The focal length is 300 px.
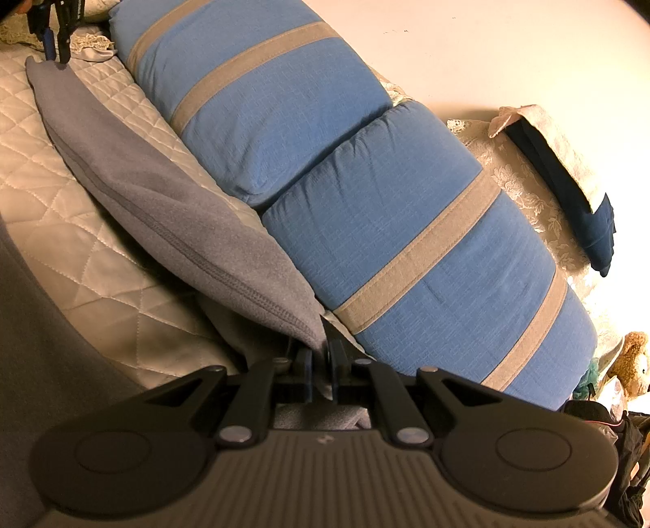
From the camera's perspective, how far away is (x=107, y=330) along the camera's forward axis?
0.140 meters

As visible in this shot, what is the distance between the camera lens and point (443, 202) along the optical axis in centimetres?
38.1

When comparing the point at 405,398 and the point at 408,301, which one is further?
the point at 408,301

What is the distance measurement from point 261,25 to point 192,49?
0.121 m

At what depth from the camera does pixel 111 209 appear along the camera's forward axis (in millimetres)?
154

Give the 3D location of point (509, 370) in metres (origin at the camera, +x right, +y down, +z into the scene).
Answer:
(0.274, 0.140, 0.371)

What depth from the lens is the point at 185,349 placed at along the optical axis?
0.184m

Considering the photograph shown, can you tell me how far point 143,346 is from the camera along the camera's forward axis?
0.513 ft

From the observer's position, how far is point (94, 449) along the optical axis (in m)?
0.041

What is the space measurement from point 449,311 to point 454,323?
0.018 meters

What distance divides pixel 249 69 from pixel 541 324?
0.591m

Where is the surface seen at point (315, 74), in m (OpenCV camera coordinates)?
(-0.014, -0.306, 0.388)

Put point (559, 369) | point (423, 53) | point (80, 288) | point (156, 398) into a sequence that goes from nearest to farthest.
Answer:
1. point (156, 398)
2. point (80, 288)
3. point (559, 369)
4. point (423, 53)

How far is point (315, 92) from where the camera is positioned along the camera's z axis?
1.283 ft

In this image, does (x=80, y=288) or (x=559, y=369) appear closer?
(x=80, y=288)

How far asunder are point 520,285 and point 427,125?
0.276m

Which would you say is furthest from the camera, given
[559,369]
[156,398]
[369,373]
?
[559,369]

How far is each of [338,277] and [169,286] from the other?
22.2 cm

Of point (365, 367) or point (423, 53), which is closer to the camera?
point (365, 367)

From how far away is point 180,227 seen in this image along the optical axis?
0.475 ft

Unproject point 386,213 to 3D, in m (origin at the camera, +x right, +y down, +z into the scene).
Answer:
(0.081, -0.080, 0.380)

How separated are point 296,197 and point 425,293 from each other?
0.212 meters

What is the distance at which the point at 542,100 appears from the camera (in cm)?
56.9
